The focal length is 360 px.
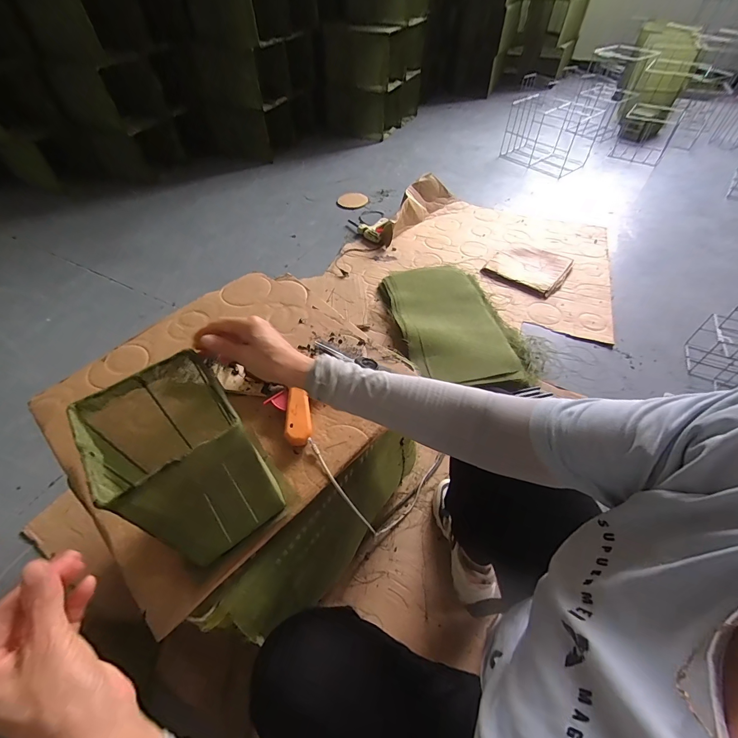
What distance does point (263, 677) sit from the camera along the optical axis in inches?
12.84

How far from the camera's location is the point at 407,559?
0.814m

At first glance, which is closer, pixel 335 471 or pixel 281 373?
pixel 281 373

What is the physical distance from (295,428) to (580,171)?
2.263 metres

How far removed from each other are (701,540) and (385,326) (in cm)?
109.2

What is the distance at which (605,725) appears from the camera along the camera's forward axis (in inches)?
8.48

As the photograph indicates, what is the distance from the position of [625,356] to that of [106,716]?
1.415 metres

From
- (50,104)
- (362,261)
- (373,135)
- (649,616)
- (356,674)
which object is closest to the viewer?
(649,616)

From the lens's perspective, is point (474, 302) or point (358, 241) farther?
point (358, 241)

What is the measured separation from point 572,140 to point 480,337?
180.0 centimetres

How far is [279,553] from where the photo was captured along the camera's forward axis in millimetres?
598

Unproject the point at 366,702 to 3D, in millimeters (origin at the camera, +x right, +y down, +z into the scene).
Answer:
(-2, 313, 339)

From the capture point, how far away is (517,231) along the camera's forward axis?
5.456ft

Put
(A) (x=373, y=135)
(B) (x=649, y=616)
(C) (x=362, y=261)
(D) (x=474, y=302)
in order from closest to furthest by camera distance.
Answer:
1. (B) (x=649, y=616)
2. (D) (x=474, y=302)
3. (C) (x=362, y=261)
4. (A) (x=373, y=135)

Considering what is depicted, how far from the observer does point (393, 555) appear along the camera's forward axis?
82.2 centimetres

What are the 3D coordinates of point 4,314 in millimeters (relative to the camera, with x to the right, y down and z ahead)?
(-1389, -206, 1372)

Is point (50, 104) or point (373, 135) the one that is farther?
point (373, 135)

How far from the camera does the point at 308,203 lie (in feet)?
6.000

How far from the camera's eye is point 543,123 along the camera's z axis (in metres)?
2.085

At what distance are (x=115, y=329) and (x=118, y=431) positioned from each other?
896 mm

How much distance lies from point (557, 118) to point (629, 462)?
247.0 cm

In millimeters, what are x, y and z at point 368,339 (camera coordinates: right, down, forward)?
(-1, -63, 775)

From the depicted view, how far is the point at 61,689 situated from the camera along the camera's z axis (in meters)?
0.217
